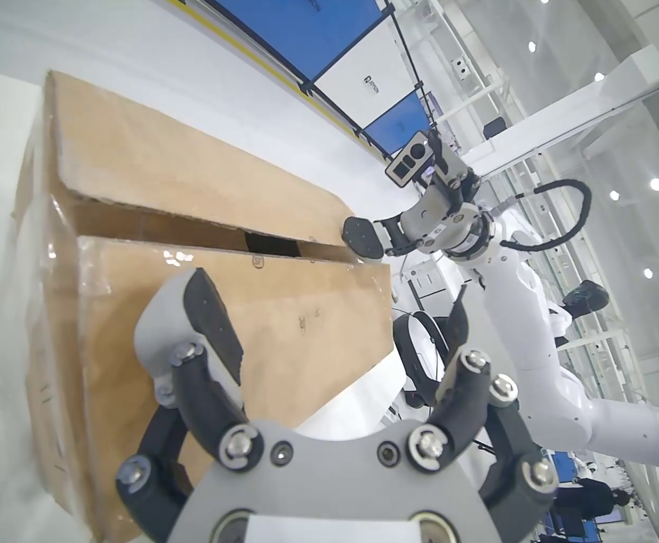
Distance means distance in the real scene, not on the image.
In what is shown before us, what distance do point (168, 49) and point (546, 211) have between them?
7.128 metres

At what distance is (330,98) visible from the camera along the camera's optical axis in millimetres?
3163

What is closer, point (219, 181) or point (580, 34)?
point (219, 181)

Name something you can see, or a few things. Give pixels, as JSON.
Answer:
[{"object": "narrow dark slit", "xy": [202, 228]}, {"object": "white label", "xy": [330, 537]}]

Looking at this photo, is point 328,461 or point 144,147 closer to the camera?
point 328,461

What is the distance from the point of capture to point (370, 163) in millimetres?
3930

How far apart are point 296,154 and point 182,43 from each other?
97.4 cm

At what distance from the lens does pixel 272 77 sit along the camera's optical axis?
233.6 cm

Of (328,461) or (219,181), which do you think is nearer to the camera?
(328,461)

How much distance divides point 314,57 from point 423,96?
1.984m

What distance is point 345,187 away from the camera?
272.5 centimetres

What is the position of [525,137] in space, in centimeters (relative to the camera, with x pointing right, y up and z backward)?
(360.0, 247.4, -439.4)

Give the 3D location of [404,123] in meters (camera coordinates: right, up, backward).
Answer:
(1.249, 2.491, -4.191)

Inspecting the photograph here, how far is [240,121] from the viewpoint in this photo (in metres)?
1.647

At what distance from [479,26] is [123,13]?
6.844 meters

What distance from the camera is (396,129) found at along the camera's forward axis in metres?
4.286

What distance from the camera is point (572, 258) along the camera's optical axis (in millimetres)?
5572

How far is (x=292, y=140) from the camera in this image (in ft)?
7.038
